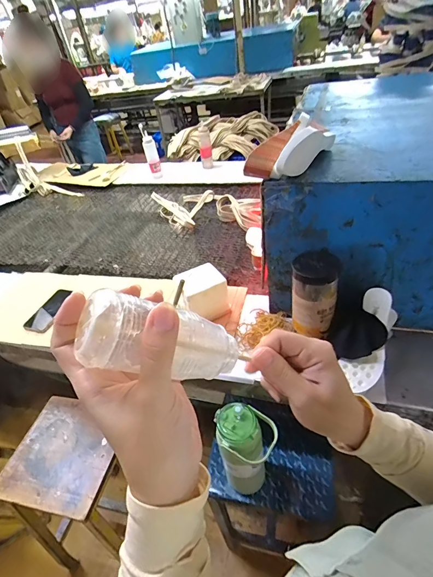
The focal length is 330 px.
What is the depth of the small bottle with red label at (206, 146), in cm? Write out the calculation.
Endpoints: (203, 124), (207, 169)
Actual size ≈ 22.1 cm
Apparent size = sqrt((207 - 203)^2 + (169 - 124)^2) = 45 px
Distance = focal length * actual size / apparent size = 330 * 22.1 / 45 = 162.1 cm
